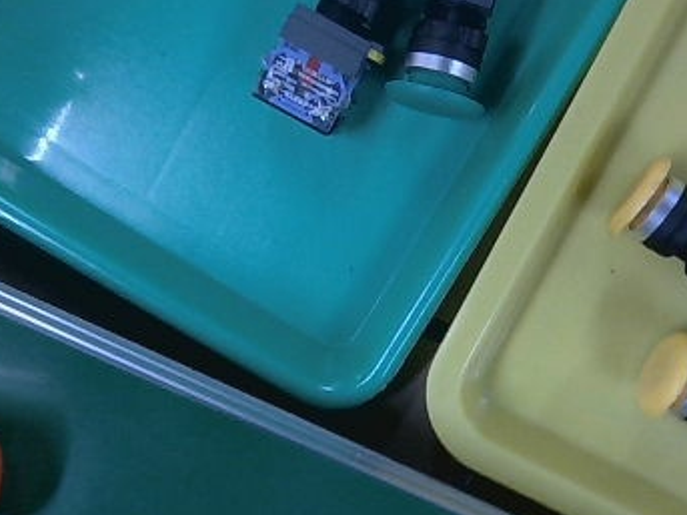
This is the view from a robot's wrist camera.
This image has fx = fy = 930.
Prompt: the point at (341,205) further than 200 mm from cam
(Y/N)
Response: Y

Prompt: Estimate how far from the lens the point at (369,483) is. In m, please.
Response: Around 0.339 m

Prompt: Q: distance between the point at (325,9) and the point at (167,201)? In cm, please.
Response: Around 10.6 cm

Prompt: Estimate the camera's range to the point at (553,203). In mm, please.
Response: Around 363 mm

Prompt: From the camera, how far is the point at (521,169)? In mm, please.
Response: Around 370 mm

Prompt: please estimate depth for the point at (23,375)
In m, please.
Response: Around 0.349 m

